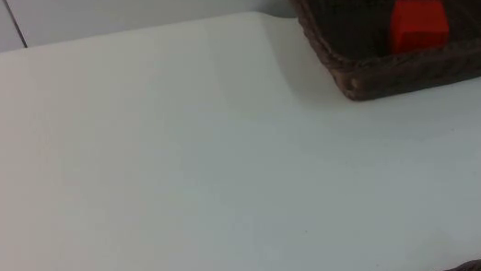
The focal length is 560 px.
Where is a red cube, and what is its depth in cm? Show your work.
Position in the image: (418, 19)
Endpoints: (390, 26), (448, 26)
Span in the image = 448 - 390 = 58 px
Physical span ≈ 6.0 cm
Distance from the camera = focal length × physical span / span in the image = 560 × 6.0 / 58 = 57.9 cm
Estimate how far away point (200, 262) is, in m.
0.490
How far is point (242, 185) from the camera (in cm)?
54.0
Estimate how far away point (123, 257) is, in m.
0.492
